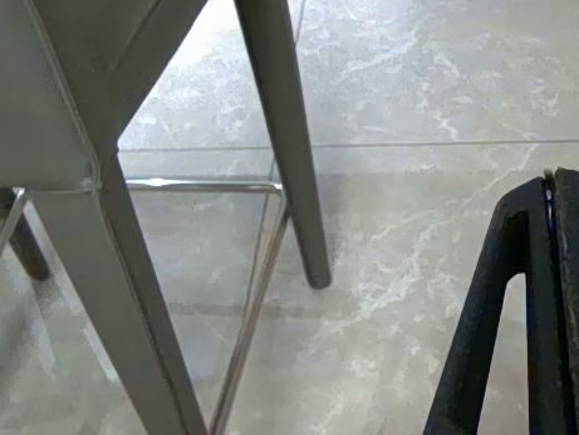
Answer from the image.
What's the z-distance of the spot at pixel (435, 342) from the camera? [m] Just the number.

1.017

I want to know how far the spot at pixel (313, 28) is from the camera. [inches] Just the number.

63.3

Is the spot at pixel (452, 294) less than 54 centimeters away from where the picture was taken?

no

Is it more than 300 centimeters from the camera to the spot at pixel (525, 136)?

no

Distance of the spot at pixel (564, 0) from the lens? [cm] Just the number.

160.9

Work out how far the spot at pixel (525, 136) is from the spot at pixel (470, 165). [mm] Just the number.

121

